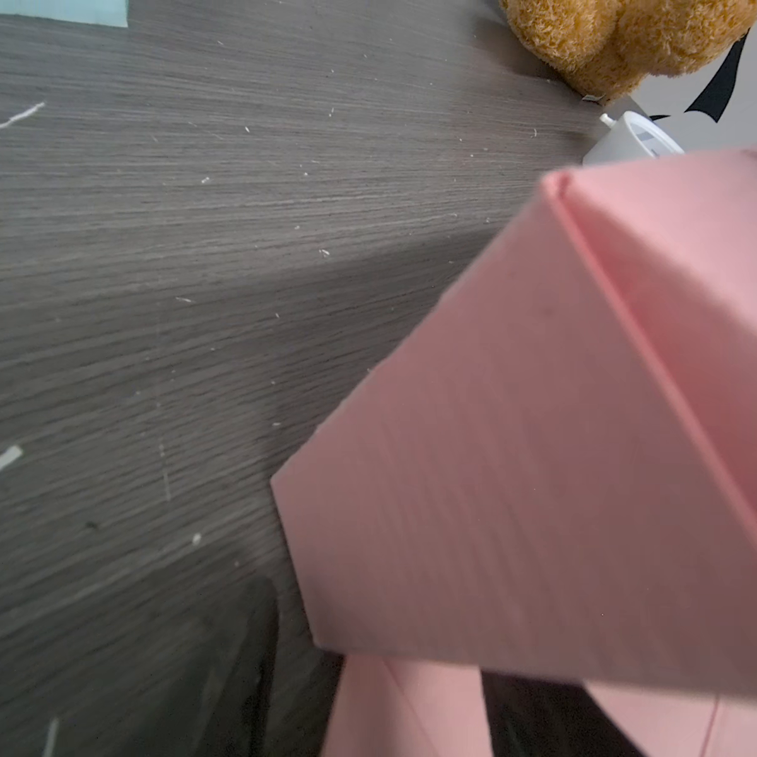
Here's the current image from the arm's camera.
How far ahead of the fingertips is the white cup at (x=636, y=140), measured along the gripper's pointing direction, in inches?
Roughly 11.3in ahead of the tips.

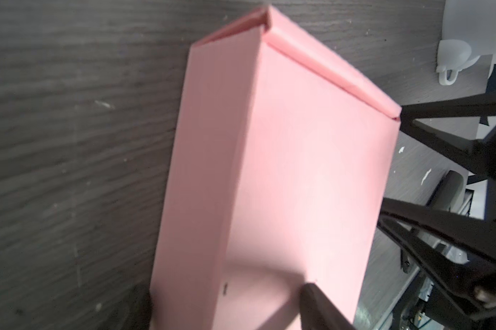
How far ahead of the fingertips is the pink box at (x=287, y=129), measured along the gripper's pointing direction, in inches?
Roughly 0.4in ahead of the tips.

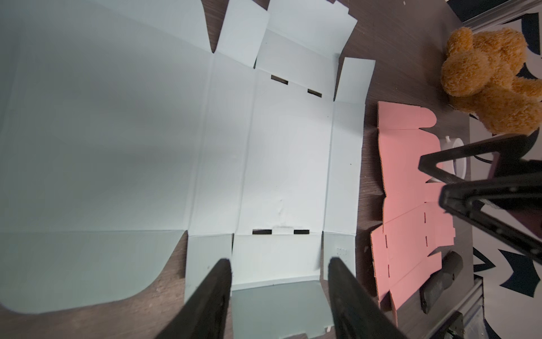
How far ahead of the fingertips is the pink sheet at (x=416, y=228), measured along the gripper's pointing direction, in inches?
Roughly 7.9in ahead of the tips.

